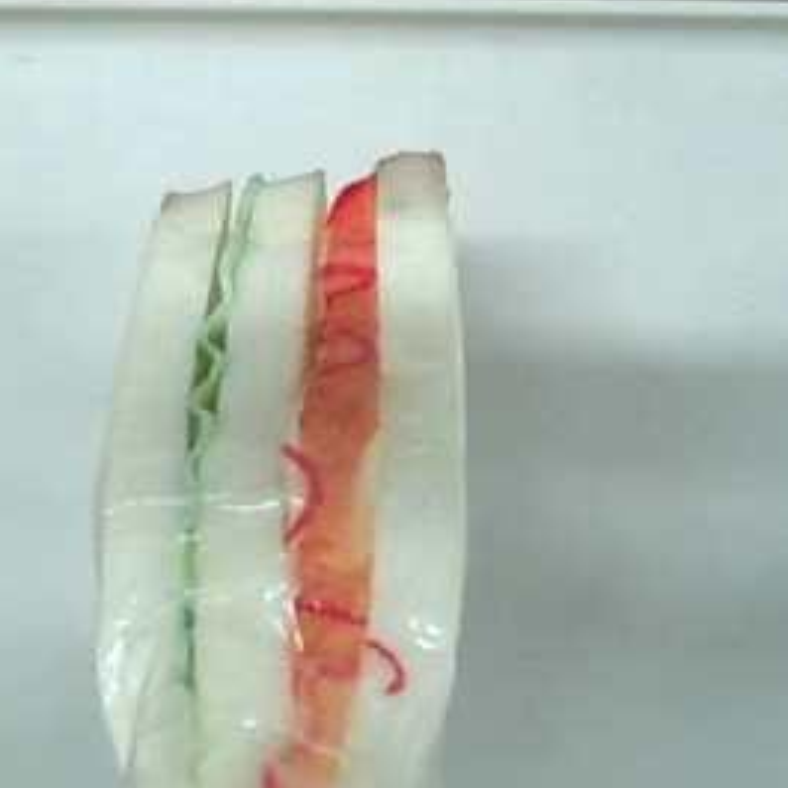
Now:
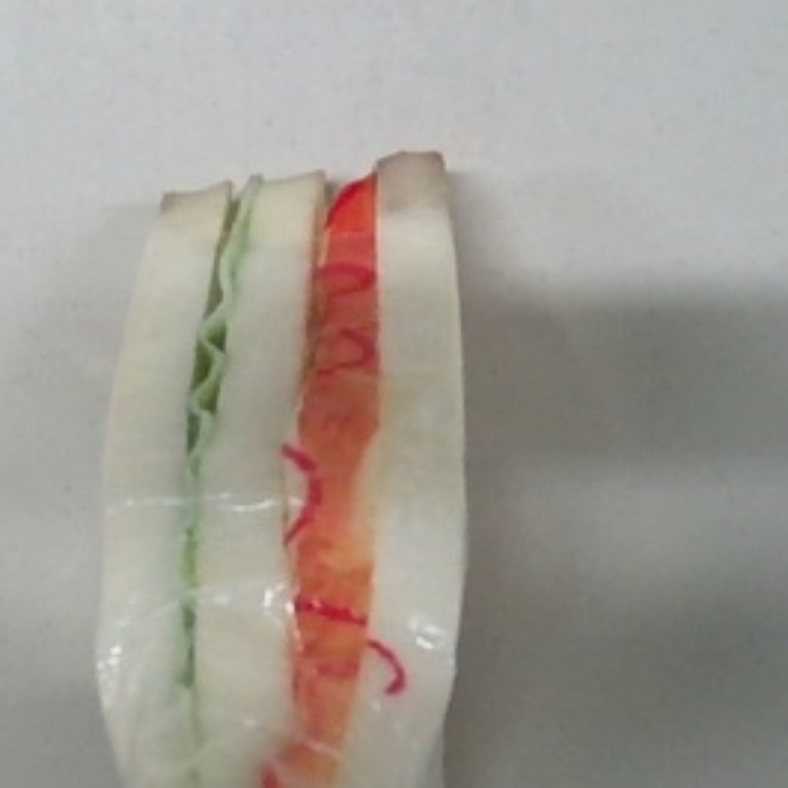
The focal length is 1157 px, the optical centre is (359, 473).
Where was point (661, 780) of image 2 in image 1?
out of view
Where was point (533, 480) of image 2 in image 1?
[767, 463]
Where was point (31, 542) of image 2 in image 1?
hidden
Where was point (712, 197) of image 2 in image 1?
out of view
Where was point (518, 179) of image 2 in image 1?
[779, 240]
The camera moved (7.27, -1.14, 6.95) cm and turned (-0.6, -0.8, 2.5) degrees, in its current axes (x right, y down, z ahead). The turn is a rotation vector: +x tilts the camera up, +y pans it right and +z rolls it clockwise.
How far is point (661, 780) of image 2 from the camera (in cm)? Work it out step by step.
Match in image 1: out of view, so can't triangulate
Estimated depth ≈ 23.1 cm
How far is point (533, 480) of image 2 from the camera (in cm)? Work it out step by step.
Match in image 1: (767, 463)
Lens distortion: small
Without the rotation = (767, 463) rotated by (0.6, 0.8, -2.5) degrees = (784, 433)
Shift in x = 784 - 533 = 251 px
Pixels from centre = 784 - 359 = 425 px
Depth = (focal length · move right - pixels from centre · move ahead) / shift = (1157 · 7.27 - 425 · 6.95) / 251 = (8411.39 - 2953.75) / 251 = 5457.64 / 251 = 21.7 cm
